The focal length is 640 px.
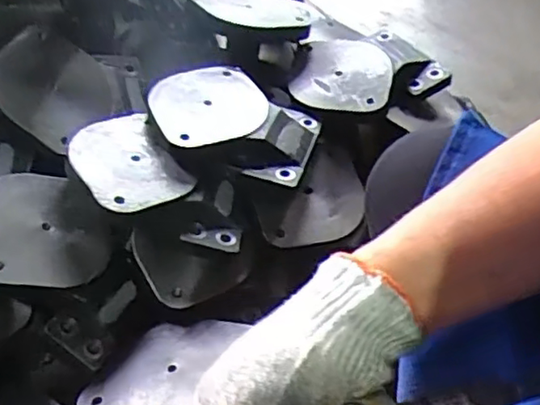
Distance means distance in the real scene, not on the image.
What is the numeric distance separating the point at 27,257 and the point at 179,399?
19.6 centimetres

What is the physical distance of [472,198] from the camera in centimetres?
33.7

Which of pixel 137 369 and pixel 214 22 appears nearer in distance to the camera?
pixel 137 369

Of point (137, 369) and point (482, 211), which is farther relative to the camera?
point (137, 369)

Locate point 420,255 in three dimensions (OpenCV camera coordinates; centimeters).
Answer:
(7.7, 2.7, 32.4)

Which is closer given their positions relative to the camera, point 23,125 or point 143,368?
point 143,368

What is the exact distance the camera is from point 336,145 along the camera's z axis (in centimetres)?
80.3

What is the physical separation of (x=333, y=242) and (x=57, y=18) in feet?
1.46

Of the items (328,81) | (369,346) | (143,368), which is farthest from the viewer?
(328,81)

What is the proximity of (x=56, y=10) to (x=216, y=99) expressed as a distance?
0.805 feet

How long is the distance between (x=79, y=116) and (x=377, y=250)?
1.640ft

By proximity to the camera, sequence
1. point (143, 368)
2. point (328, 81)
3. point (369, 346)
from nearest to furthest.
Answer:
point (369, 346) < point (143, 368) < point (328, 81)

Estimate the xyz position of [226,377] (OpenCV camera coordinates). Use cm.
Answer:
(-2.0, 8.2, 30.0)

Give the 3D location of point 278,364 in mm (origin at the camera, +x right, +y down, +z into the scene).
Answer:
(4, 73, 283)

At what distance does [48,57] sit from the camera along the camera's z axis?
75.0cm

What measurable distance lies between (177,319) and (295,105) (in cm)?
32.7

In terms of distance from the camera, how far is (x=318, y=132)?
0.79 metres

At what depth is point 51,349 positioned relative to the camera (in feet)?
2.03

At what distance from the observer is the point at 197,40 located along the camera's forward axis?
86.1cm

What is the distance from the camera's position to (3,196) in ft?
2.08

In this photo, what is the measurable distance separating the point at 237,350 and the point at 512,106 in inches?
47.11

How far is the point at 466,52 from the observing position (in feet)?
4.42

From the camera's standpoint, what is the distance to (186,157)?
2.310 ft
